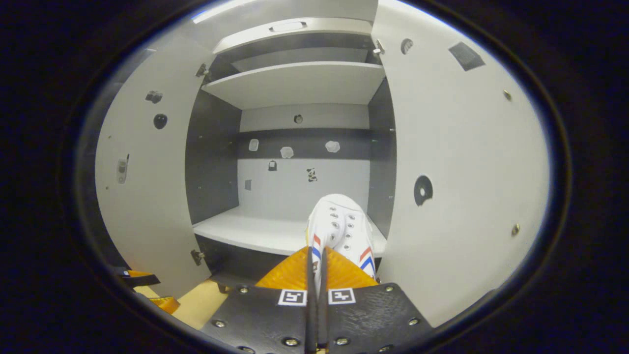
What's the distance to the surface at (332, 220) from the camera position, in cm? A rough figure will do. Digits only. 17
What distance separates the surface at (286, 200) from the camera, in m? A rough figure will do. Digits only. 0.57
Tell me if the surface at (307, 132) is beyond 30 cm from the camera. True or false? true
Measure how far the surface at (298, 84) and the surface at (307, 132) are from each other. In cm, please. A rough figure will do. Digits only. 21
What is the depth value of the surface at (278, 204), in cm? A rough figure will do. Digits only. 58
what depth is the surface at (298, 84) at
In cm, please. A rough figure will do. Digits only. 36
